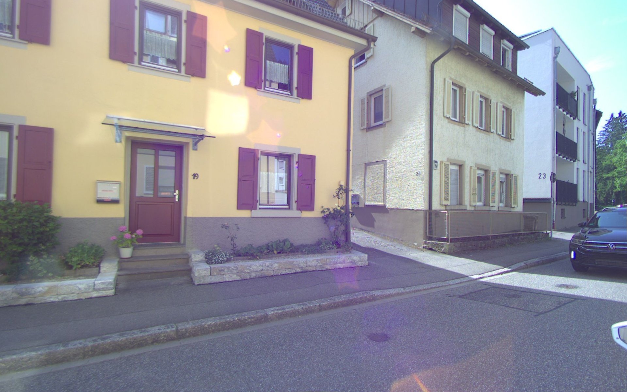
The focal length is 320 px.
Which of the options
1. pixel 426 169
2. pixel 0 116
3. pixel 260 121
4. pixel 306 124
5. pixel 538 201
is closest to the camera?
pixel 0 116

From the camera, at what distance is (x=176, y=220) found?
721cm

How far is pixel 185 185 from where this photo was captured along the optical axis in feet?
22.8

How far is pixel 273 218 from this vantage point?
25.8 feet

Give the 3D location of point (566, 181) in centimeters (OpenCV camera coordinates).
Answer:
(1644, -106, 2108)

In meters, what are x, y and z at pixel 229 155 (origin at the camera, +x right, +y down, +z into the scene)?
(-1.97, -0.93, 7.31)

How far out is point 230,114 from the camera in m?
7.32

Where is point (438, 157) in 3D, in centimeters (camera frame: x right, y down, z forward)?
(419, -134, 1103)

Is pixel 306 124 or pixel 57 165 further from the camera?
pixel 306 124

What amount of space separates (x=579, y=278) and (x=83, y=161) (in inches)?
401

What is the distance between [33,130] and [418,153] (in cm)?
970

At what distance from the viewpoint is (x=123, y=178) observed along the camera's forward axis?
21.3 ft

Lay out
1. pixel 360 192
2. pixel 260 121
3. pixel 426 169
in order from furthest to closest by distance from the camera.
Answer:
pixel 360 192
pixel 426 169
pixel 260 121

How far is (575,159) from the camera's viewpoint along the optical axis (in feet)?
76.9

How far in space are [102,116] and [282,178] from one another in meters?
4.05

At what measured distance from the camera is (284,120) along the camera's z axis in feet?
26.3

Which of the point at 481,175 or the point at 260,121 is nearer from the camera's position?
the point at 260,121

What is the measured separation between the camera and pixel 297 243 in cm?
803

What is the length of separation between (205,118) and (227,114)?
520mm

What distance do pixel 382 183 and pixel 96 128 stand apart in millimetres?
8983

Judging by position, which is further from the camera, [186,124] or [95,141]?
[186,124]

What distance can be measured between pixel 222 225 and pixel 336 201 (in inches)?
122

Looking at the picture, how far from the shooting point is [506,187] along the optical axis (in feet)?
47.7
